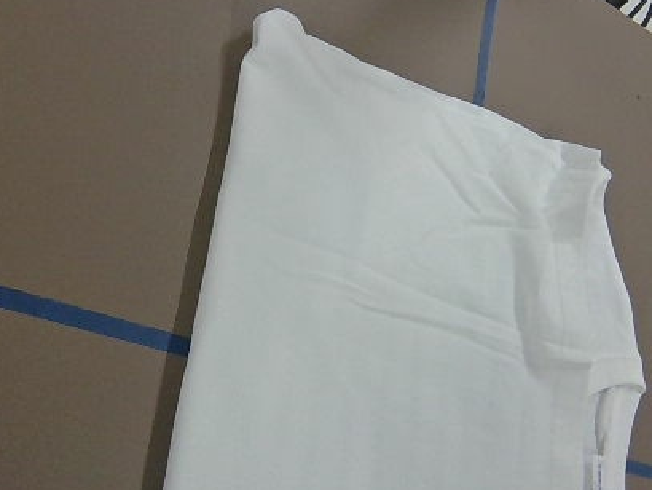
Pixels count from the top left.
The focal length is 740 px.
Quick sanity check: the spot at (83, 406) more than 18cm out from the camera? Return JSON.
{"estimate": true}
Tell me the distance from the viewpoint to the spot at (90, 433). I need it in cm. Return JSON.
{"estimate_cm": 36.4}
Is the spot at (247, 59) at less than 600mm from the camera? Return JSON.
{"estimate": true}
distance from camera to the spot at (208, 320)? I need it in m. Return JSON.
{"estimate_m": 0.406}
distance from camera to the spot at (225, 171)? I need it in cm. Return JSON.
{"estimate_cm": 42.8}
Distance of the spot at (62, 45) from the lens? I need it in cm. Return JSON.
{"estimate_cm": 38.9}
